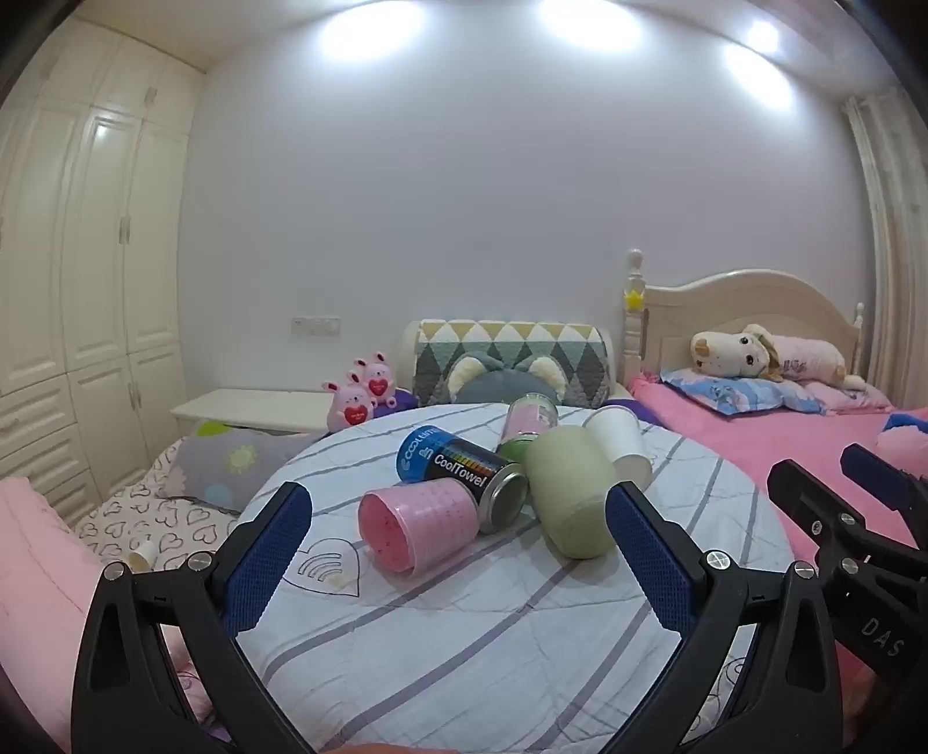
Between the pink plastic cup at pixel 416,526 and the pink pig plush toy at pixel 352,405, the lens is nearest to the pink plastic cup.
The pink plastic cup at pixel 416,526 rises 5.6 cm from the table.
